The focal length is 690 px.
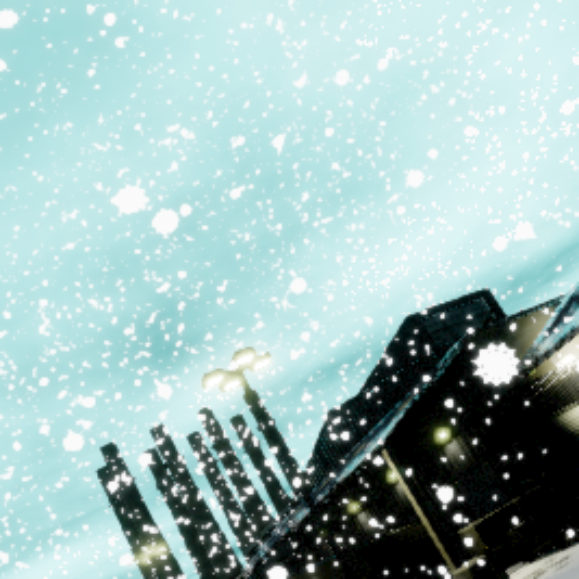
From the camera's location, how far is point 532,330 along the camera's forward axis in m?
27.7

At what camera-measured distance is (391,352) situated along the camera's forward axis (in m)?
31.7

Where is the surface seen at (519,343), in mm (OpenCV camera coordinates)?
(9100, 2307, 27074)

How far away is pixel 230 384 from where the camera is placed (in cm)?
2336

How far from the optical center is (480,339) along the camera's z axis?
2630cm

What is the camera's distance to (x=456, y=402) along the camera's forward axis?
27936mm

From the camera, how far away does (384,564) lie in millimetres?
28499

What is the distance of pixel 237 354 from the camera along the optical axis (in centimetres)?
2171

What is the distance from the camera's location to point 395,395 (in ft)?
103

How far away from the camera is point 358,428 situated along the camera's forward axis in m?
34.6
